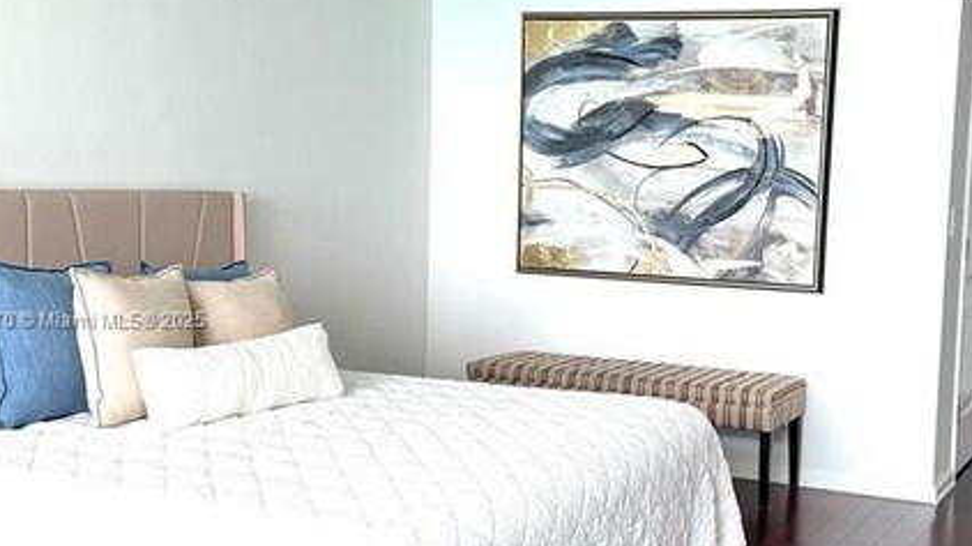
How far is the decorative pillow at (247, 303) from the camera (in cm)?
441.0
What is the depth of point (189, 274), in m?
4.621
